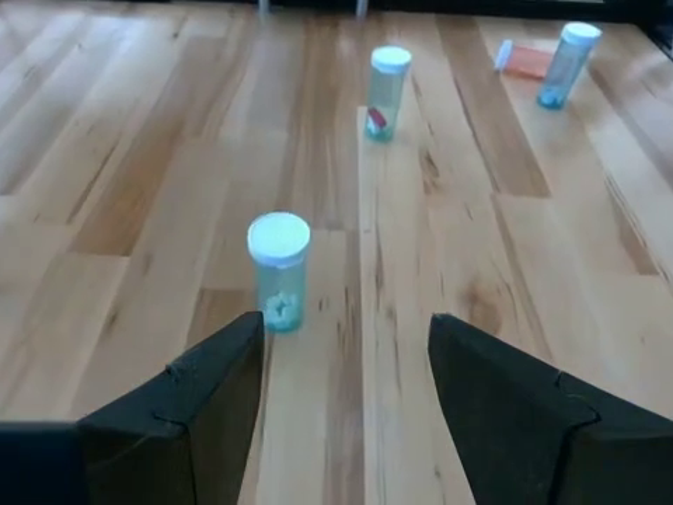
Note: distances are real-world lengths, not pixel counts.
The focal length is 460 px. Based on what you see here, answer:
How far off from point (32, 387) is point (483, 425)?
8.10 inches

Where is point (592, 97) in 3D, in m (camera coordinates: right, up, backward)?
(0.224, 0.136, -0.408)

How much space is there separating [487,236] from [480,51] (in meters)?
0.260

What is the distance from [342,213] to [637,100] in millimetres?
305

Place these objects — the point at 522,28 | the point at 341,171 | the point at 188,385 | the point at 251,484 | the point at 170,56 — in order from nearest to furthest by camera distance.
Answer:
the point at 188,385 < the point at 251,484 < the point at 341,171 < the point at 170,56 < the point at 522,28

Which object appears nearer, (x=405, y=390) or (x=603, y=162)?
(x=405, y=390)

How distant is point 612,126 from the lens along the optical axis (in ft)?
1.241

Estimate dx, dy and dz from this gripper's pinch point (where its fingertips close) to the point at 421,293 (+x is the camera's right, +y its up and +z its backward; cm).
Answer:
(4.2, -0.3, -14.3)

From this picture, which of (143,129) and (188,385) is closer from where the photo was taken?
(188,385)

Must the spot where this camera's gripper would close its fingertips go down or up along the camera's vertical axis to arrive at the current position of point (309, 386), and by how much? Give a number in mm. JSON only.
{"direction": "down", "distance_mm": 43}

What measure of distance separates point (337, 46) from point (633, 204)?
291 mm

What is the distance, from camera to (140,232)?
267 mm

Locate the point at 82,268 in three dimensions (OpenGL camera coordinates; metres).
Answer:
(-0.143, -0.009, -0.247)

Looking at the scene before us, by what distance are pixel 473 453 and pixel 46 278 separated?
0.242m

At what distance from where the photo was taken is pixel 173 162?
1.025 ft

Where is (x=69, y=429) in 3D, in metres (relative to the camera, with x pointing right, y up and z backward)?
(-0.020, -0.013, -0.033)

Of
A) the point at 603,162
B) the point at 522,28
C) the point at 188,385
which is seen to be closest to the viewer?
the point at 188,385

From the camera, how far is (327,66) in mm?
417

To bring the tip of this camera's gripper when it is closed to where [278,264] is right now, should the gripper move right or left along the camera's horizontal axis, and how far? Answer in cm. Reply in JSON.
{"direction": "left", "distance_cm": 2.9}

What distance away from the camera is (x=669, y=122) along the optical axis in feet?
1.268

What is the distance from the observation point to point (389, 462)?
0.631 ft

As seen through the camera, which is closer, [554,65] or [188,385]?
[188,385]

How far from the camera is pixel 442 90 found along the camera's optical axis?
15.72 inches

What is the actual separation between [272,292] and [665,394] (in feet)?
0.636

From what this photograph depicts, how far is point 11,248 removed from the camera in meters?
0.252

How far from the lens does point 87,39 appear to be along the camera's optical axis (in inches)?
16.77

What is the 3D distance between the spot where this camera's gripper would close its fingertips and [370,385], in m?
0.114
